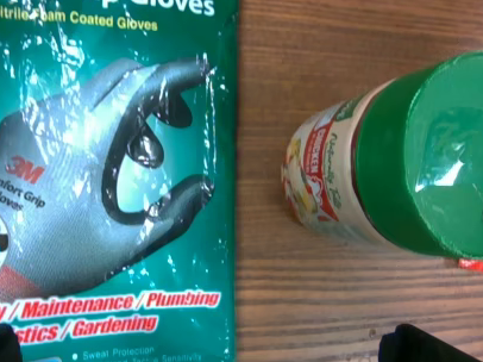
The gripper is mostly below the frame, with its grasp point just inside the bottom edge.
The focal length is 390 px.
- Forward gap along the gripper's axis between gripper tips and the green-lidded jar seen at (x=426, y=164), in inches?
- 1.5 inches forward.
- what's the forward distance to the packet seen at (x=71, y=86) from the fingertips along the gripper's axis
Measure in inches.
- Roughly 3.5 inches ahead of the tips.
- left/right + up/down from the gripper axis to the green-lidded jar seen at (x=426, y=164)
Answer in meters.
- The gripper should go 0.067 meters to the right and 0.033 meters up.
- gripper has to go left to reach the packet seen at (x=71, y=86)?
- Yes
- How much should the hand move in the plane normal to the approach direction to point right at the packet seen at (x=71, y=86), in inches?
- Aligning the claw with the packet seen at (x=71, y=86) in the end effector's frame takes 2.1 inches to the left and 1.9 inches up.
